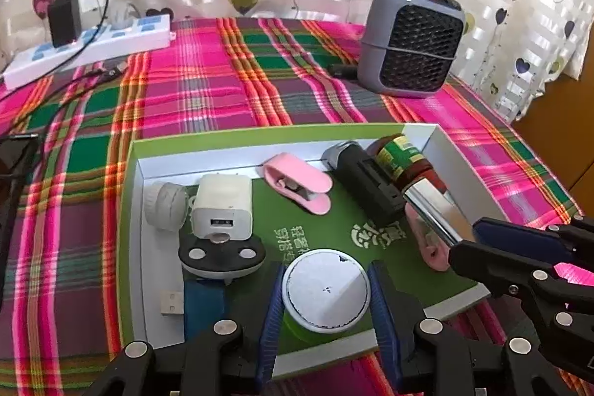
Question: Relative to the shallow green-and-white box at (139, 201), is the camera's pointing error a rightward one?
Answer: yes

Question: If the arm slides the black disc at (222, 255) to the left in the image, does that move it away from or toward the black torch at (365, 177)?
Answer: away from

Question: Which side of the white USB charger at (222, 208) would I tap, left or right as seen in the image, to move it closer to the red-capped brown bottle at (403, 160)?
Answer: left

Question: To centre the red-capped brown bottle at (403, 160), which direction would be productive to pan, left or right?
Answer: right

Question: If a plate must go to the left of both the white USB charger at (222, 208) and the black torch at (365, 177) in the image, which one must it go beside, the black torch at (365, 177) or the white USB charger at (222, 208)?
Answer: the white USB charger

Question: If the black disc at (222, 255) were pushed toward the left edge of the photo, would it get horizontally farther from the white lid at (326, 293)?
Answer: yes

